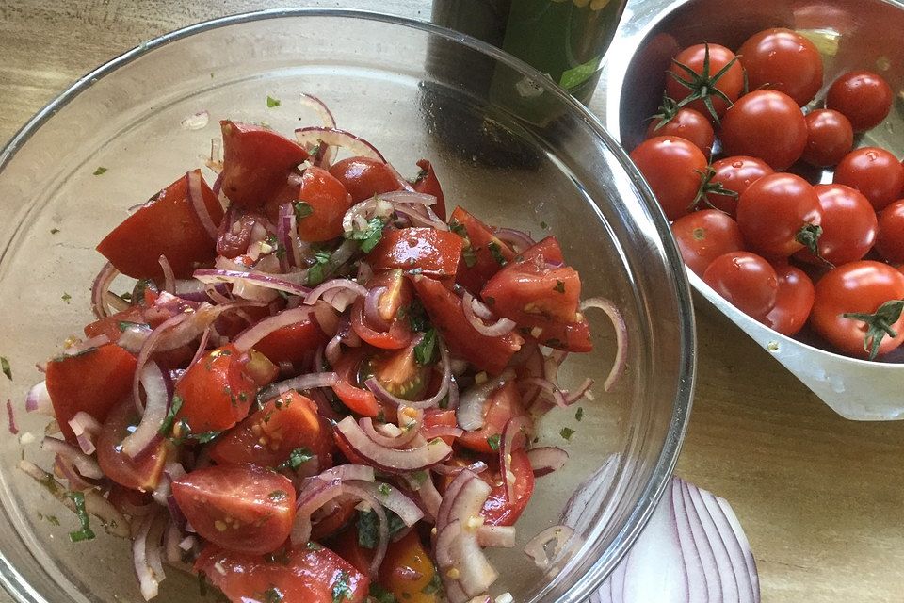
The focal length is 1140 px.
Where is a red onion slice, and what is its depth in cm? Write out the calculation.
Position in the image: (618, 337)
Edges: (604, 298), (617, 380)
Size in the image = sqrt((617 - 604)^2 + (380 - 298)^2) = 83 px
True size: about 2.9 cm
Depth = focal length * true size / size in the image = 1140 * 2.9 / 83 = 39.8 cm
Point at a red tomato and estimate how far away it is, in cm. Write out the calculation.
Position in the image: (164, 234)
Edges: (112, 263), (218, 203)
Size in the image = sqrt((218 - 112)^2 + (263 - 203)^2) = 122 px
True size: about 4.2 cm
Depth = focal length * true size / size in the image = 1140 * 4.2 / 122 = 39.2 cm
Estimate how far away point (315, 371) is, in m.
0.371
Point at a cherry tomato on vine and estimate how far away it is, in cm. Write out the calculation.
Position in the image: (670, 171)
Edges: (656, 137), (687, 211)
Size in the image = sqrt((687 - 656)^2 + (211 - 137)^2) = 80 px
True size: about 3.3 cm
Depth = focal length * true size / size in the image = 1140 * 3.3 / 80 = 47.0 cm
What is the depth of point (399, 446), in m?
0.352
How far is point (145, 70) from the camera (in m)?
0.405
